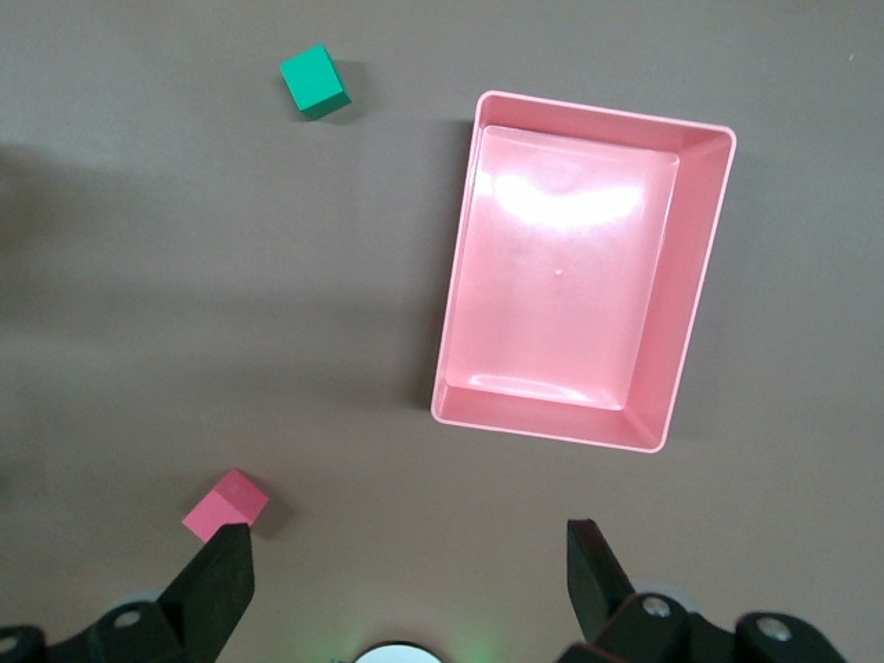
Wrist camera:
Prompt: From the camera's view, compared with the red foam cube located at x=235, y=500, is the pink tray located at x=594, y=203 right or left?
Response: Right

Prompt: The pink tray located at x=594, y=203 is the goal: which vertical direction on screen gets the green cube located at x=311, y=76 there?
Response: Down

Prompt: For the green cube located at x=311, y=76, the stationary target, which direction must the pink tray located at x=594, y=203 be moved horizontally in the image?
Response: Left

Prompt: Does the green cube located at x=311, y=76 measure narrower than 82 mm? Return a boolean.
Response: True

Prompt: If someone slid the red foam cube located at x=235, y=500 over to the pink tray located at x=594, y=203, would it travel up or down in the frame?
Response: Up

